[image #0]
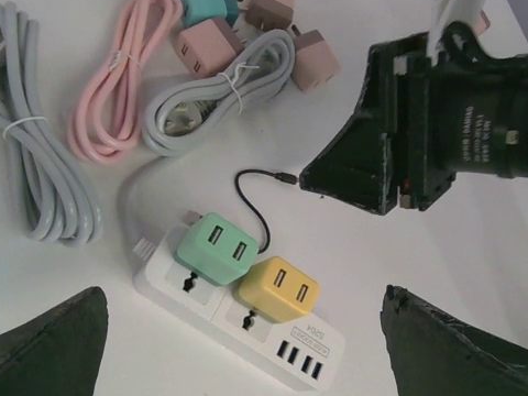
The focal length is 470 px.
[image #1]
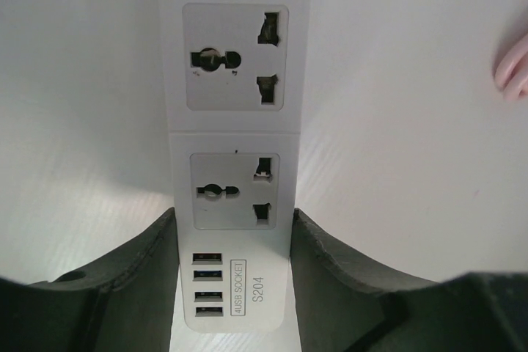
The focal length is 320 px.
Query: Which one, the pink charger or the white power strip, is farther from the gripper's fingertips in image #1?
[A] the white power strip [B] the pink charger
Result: [B] the pink charger
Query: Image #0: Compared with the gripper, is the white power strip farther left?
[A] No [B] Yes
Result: [A] No
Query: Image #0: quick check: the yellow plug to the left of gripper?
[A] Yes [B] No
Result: [B] No
